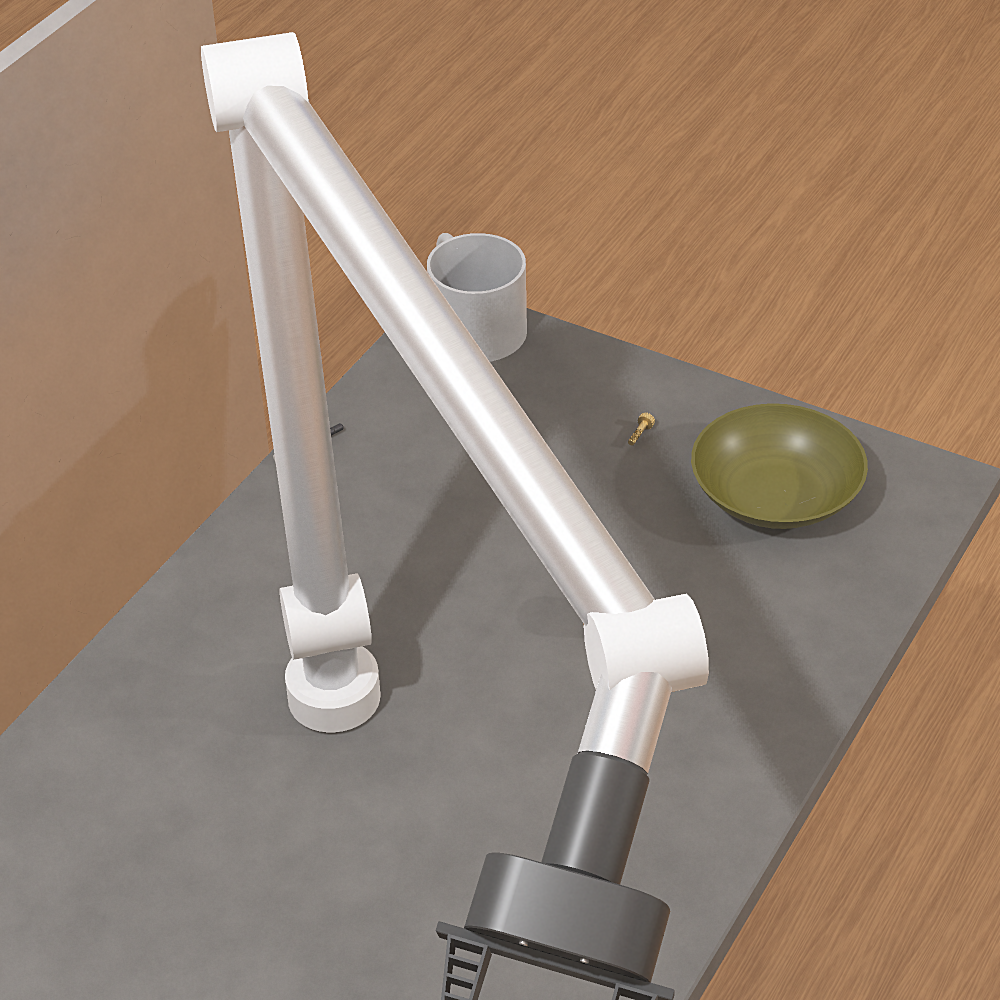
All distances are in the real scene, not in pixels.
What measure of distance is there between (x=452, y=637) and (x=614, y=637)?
1.685 ft

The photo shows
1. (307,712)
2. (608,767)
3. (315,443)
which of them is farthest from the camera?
(307,712)

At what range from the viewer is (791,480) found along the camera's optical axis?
1.856 metres

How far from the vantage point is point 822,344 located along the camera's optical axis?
3.227 metres

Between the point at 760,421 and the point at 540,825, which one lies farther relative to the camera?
the point at 760,421

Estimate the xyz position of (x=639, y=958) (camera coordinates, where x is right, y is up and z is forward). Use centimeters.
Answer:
(7.4, -24.4, 117.8)

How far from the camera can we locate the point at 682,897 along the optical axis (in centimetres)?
155.3

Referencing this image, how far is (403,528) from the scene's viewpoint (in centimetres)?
183.0

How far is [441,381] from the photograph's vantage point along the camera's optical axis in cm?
130.2

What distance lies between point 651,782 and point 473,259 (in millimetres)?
588

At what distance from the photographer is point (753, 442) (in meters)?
1.877

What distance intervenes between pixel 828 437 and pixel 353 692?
1.582 ft

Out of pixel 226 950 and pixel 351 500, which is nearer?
pixel 226 950

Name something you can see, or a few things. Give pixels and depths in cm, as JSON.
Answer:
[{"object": "bowl", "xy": [779, 465], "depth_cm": 186.9}, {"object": "bolt", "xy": [643, 425], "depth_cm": 190.2}]

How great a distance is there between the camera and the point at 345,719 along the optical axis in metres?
1.658

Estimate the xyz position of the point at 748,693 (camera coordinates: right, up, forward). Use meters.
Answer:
(0.190, -0.148, 1.690)

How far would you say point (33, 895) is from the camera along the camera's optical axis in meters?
1.566

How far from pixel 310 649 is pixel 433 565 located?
0.212m
